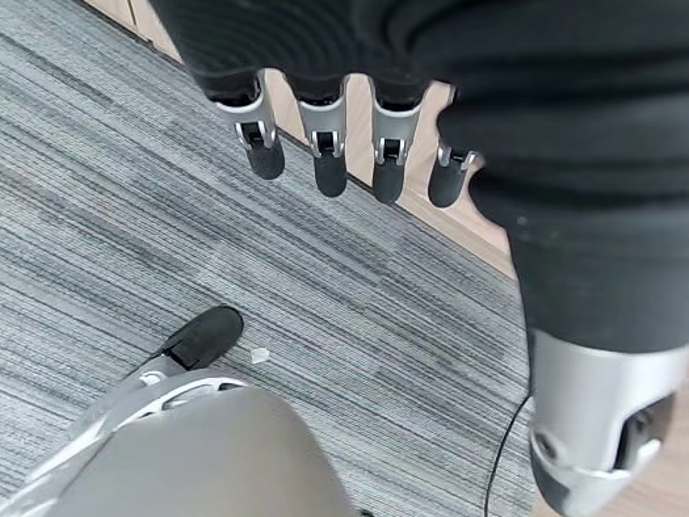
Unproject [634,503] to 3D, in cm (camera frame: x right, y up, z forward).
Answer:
(38.3, -32.3, 50.5)

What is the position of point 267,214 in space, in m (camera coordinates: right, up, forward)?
(-0.120, 0.067, 0.652)

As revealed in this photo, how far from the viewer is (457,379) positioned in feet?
2.30

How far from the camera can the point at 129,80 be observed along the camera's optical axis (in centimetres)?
62.3

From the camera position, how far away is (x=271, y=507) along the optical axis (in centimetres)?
15.3

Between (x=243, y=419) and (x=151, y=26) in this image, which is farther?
(x=151, y=26)

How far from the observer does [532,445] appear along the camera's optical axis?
0.08m

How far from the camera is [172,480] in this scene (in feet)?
0.51

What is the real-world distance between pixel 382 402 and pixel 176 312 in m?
0.35

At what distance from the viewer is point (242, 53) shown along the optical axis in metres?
0.09

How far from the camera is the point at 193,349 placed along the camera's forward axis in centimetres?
53.8

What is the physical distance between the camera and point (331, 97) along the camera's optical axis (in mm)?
156

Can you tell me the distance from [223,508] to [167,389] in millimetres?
136

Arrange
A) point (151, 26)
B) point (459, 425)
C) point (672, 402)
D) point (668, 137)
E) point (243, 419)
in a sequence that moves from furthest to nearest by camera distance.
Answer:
point (459, 425)
point (151, 26)
point (243, 419)
point (672, 402)
point (668, 137)

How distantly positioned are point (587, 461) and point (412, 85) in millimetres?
113

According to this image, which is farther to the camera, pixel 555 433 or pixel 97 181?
pixel 97 181

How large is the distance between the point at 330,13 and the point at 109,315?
0.60m

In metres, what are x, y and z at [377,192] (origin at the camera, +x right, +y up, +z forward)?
(0.016, 0.032, 0.202)

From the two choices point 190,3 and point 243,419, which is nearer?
point 190,3

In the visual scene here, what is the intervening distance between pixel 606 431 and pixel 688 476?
591 millimetres

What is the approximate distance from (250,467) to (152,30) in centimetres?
60.6

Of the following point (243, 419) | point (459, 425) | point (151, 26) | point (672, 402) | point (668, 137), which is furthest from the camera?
point (459, 425)

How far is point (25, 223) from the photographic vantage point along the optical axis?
55.4 centimetres
